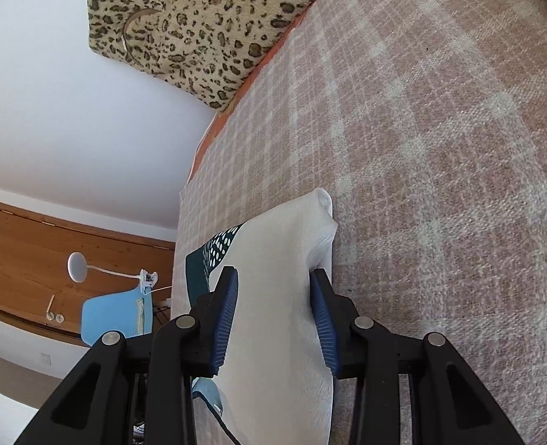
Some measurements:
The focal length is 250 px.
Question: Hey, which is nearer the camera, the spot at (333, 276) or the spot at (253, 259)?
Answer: the spot at (333, 276)

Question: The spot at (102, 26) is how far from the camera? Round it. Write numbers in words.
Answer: twenty-seven centimetres

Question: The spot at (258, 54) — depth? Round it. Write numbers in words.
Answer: thirty centimetres

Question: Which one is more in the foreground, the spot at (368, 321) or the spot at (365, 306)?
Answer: the spot at (368, 321)

